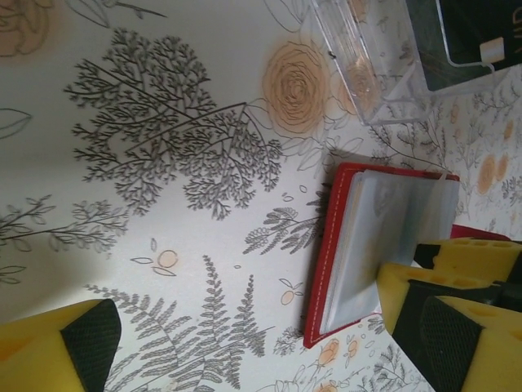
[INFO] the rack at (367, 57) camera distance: 0.16 meters
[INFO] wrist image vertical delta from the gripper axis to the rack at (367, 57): Up: 0.07 meters
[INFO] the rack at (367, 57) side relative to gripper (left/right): Right
